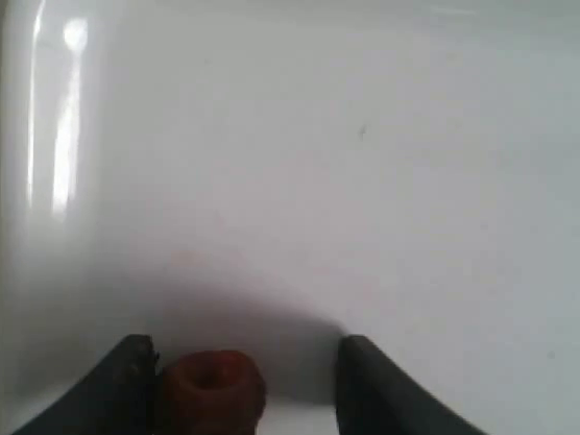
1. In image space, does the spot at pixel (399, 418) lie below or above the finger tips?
below
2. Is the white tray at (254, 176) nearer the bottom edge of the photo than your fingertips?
no
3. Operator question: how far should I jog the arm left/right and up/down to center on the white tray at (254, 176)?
0.0 inches to the right, 1.7 inches up
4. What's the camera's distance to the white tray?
4.6 inches
